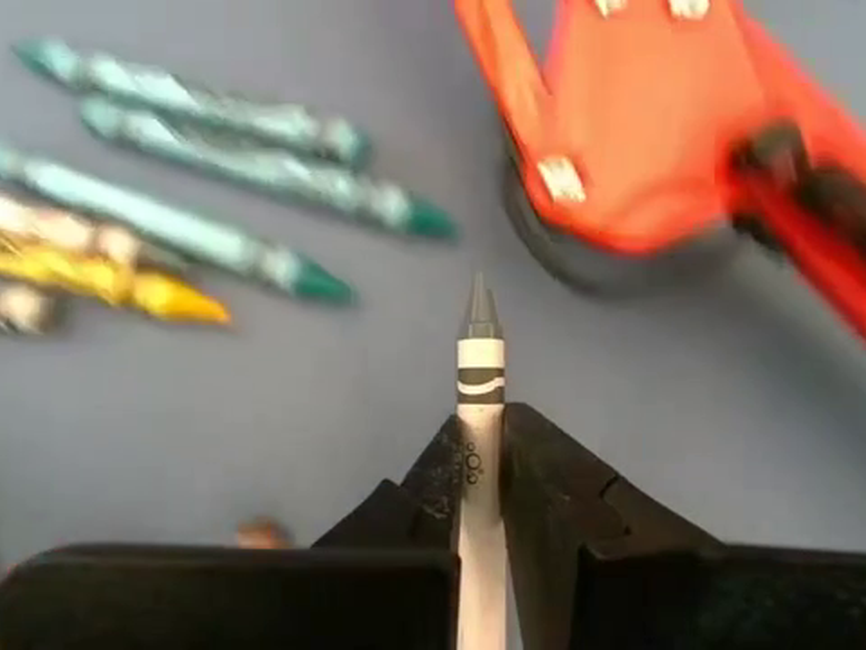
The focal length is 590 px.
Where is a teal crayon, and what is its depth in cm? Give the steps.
Position in the image: (322, 183)
Endpoints: (81, 110), (455, 226)
Span in pixels = √((455 − 81)² + (226 − 110)²) = 392 px
Actual span ≈ 9.4 cm
Depth = focal length × actual span ÷ span in pixels = 590 × 9.4 ÷ 392 = 14.1 cm
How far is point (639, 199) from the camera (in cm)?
10.6
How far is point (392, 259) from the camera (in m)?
0.134
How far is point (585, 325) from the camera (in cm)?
13.0
